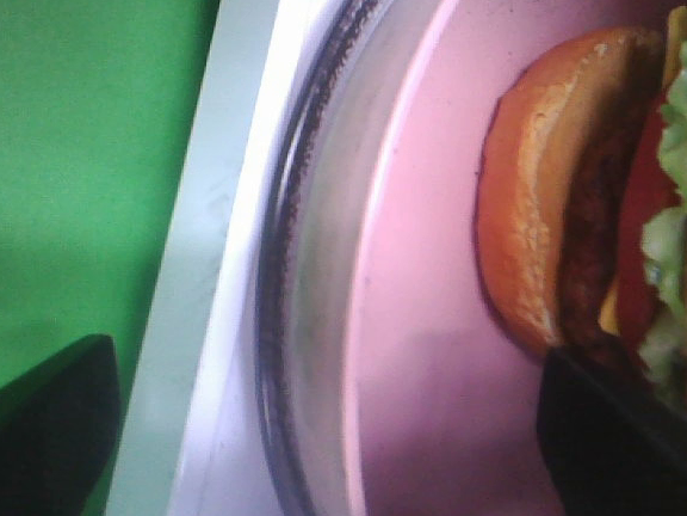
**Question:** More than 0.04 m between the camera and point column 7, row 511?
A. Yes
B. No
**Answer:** A

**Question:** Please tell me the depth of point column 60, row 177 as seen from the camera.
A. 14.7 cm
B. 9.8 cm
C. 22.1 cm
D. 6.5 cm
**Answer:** A

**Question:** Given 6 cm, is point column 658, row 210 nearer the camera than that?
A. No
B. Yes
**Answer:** A

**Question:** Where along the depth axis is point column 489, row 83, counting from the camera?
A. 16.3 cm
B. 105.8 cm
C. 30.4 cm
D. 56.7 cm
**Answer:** A

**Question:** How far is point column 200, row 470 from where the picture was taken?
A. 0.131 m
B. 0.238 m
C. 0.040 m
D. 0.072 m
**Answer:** A

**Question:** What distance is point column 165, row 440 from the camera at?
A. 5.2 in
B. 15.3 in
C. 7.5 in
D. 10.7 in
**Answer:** A

